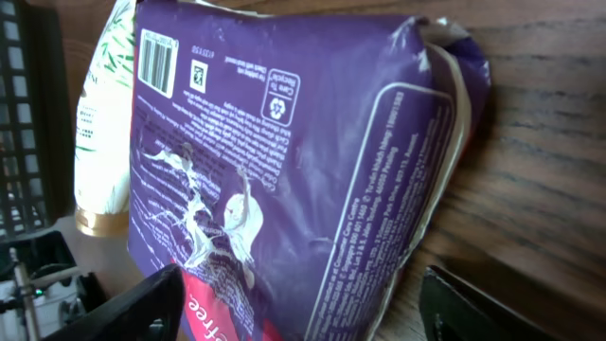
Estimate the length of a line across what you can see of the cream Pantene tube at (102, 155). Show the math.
Real span: about 19.1 cm
Opposite edges: (99, 235), (108, 19)
Apparent span = sqrt((108 - 99)^2 + (235 - 19)^2) = 216 px
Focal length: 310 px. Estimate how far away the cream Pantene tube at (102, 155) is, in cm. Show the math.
Depth = focal length * real span / apparent span = 310 * 19.1 / 216 = 27.4 cm
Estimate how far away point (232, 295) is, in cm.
9.5
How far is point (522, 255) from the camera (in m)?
0.088
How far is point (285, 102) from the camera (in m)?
0.071
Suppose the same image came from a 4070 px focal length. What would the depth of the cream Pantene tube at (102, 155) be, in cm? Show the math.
Depth = focal length * real span / apparent span = 4070 * 19.1 / 216 = 359.9 cm
